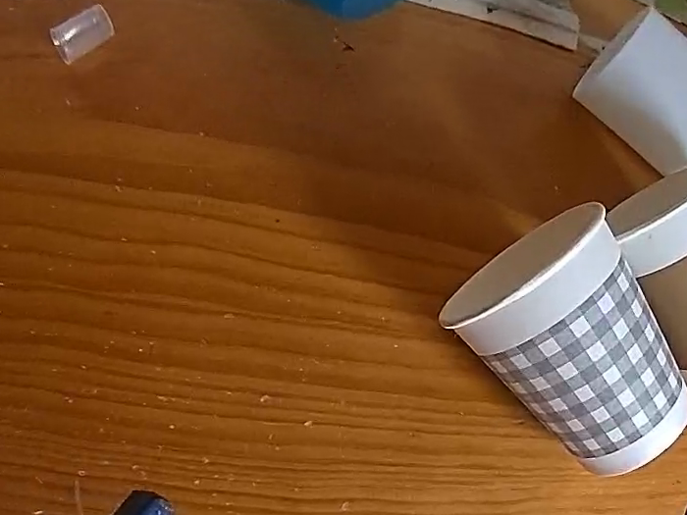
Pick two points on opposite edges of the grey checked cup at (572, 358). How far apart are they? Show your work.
Physical size ≈ 5.6 cm
Endpoints: (525, 406), (641, 290)
Size in the image = √((641 - 525)² + (406 - 290)²) = 164 px
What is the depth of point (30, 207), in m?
0.195
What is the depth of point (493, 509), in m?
0.230
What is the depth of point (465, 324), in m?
0.196
